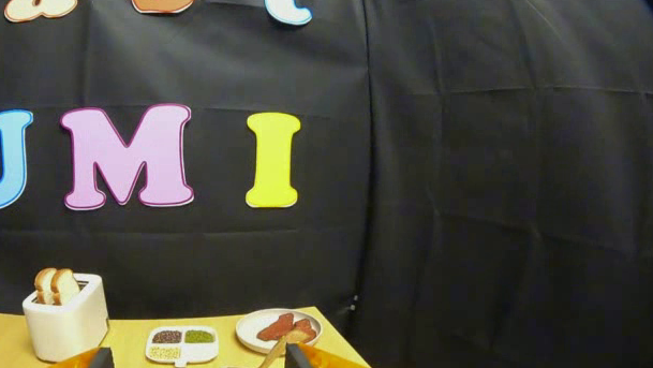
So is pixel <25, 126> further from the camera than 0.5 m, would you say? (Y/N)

Y

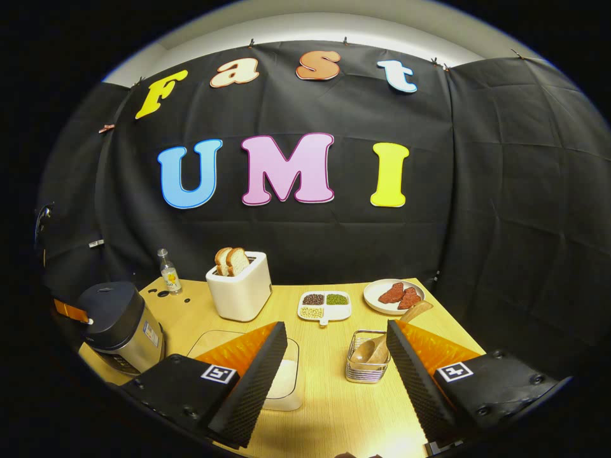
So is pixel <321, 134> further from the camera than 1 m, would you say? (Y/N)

N

